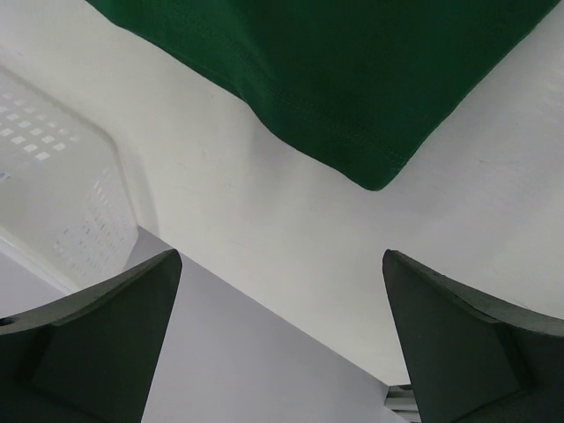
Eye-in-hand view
(1) Relative to the TCP, is the green cloth at 353,79 off to the right?
Solution: yes
(2) How much approach distance remains between the fingertips and the green cloth at 353,79 (centimeters)? A rough figure will do.
Solution: 4
